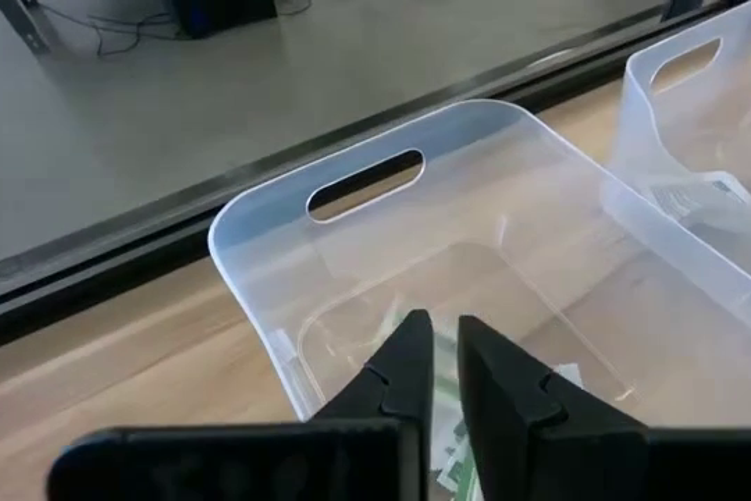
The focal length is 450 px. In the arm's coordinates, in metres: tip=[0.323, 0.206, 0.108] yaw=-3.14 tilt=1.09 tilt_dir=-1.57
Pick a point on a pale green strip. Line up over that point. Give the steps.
Pale green strip: pixel (444, 446)
Spot straight below the gripper: (430, 465)
Error right in the picture ≈ 0.005 m
Error up in the picture ≈ 0.004 m
Picture right, in the arm's axes = (cos(yaw), sin(yaw)) = (cos(-3.14), sin(-3.14)) = (-1.000, -0.002)
Picture up, in the arm's axes = (-sin(yaw), cos(yaw)) = (0.002, -1.000)
Move = error right × picture right + error up × picture up = 0.005 × (-1.000, -0.002) + 0.004 × (0.002, -1.000) = (-0.005, -0.004) m
Goal = tip + move = (0.323, 0.206) + (-0.005, -0.004) = (0.318, 0.202) m
Length of the move = √((-0.005)² + (-0.004)²) = 0.006 m
Lined up already (within 0.02 m)? 0.006 < 0.02, so yes
